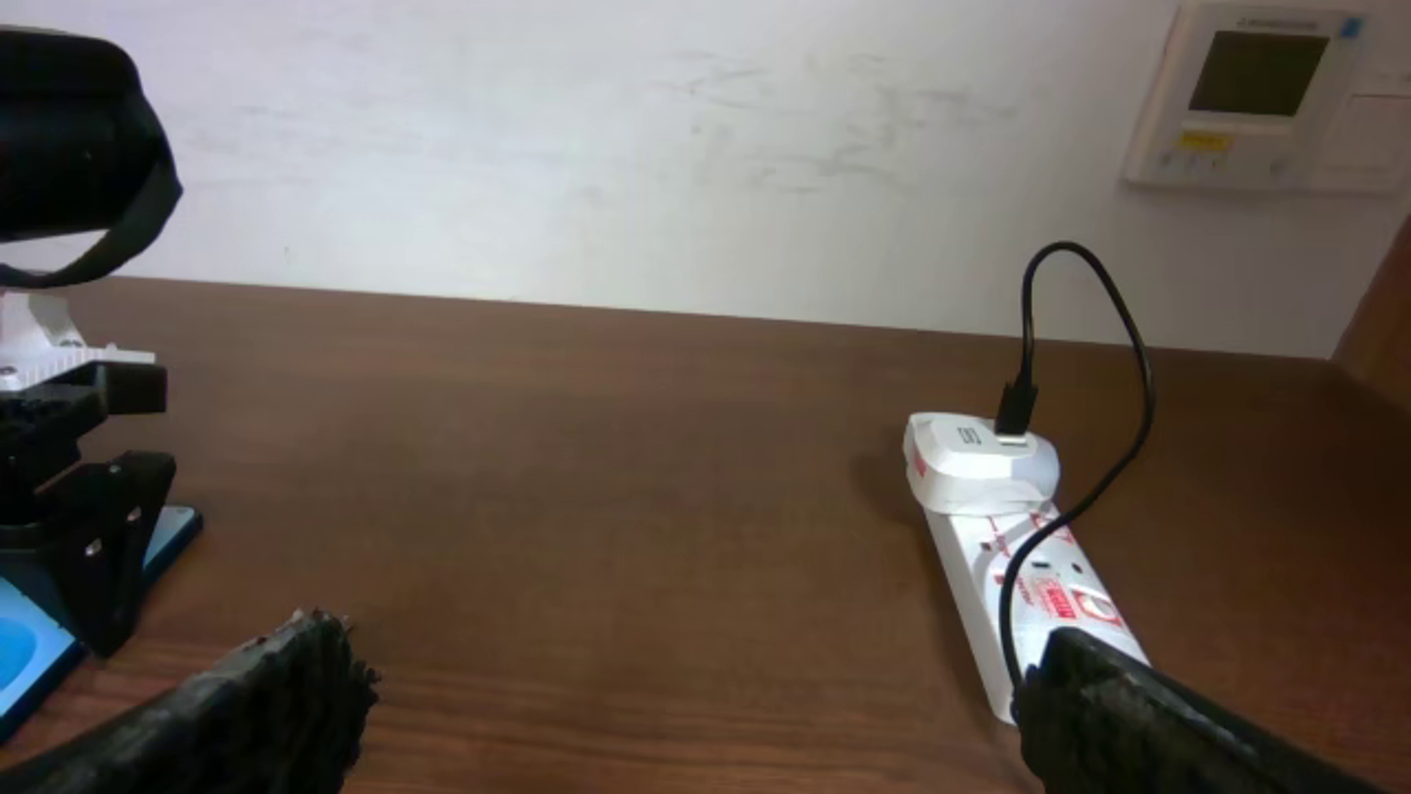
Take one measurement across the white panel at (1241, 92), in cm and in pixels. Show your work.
True span ≈ 13.8 cm
Edges: (1152, 89), (1344, 97)
Apparent span = √((1344 - 1152)² + (97 - 89)²) = 192 px
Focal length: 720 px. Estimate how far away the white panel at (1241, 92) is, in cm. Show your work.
Distance = focal length × true span / apparent span = 720 × 13.8 / 192 = 51.8 cm
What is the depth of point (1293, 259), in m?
0.59
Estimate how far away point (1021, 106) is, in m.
0.54
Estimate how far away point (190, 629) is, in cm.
29.8
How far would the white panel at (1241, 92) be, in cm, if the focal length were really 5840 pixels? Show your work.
Distance = focal length × true span / apparent span = 5840 × 13.8 / 192 = 419.8 cm
